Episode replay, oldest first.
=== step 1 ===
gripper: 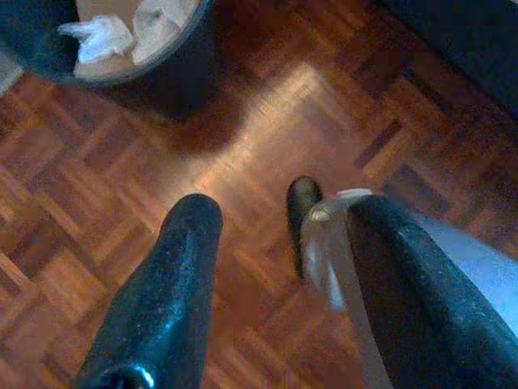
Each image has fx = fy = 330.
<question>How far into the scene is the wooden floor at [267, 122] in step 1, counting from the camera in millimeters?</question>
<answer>638 mm or so.</answer>
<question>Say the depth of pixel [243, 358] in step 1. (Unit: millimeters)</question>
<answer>It's about 620 mm away.</answer>
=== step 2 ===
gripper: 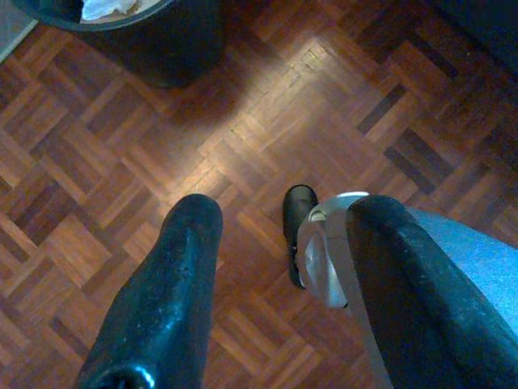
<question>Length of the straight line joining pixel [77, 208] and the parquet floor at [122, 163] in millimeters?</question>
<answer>Approximately 130 mm.</answer>
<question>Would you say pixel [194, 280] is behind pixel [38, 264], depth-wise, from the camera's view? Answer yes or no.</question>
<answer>no</answer>
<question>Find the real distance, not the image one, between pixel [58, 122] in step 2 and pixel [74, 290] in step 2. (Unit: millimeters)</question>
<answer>Around 346 mm, point to point.</answer>
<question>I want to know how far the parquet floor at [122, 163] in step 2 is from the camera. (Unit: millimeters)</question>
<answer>662 mm.</answer>
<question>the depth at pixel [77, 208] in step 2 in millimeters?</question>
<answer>About 663 mm from the camera.</answer>
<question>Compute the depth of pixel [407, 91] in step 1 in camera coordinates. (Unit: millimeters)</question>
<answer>It's 628 mm away.</answer>
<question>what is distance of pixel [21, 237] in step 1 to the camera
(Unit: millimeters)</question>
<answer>Depth: 652 mm.</answer>
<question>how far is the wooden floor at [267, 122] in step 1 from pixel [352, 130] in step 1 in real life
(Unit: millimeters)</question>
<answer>It comes to 167 mm.</answer>
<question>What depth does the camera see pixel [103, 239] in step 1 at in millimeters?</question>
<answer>Depth: 645 mm.</answer>
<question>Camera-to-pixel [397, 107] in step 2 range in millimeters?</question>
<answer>The depth is 639 mm.</answer>
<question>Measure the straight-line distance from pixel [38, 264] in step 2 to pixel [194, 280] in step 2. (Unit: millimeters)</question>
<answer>Somewhere around 748 mm.</answer>
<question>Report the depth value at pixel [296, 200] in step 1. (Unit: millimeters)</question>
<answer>Roughly 594 mm from the viewpoint.</answer>
